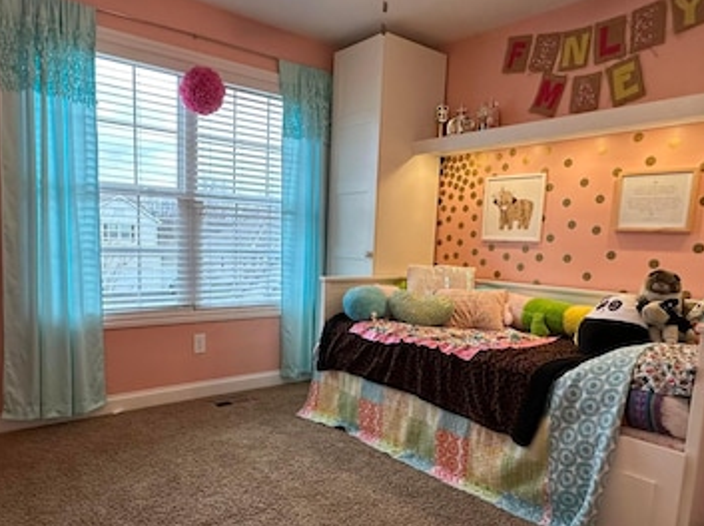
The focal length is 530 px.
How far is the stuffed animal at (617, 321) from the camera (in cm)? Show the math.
Opposite edges: (575, 342), (646, 325)
Real span ≈ 30.9 cm
Apparent span = √((646 - 575)² + (342 - 325)²) = 73 px
Distance from the camera = focal length · real span / apparent span = 530 · 30.9 / 73 = 224.3 cm
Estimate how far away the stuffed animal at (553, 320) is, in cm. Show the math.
Opposite edges: (515, 327), (591, 307)
Real span ≈ 42.3 cm
Apparent span = √((591 - 515)² + (327 - 307)²) = 79 px
Distance from the camera = focal length · real span / apparent span = 530 · 42.3 / 79 = 283.8 cm
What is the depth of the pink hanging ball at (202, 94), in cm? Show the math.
Opposite edges: (202, 65), (202, 116)
Real span ≈ 28.0 cm
Apparent span = 116 - 65 = 51 px
Distance from the camera = focal length · real span / apparent span = 530 · 28.0 / 51 = 291.0 cm
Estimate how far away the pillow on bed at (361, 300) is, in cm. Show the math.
Opposite edges: (341, 303), (387, 303)
Real span ≈ 26.4 cm
Apparent span = 387 - 341 = 46 px
Distance from the camera = focal length · real span / apparent span = 530 · 26.4 / 46 = 304.2 cm
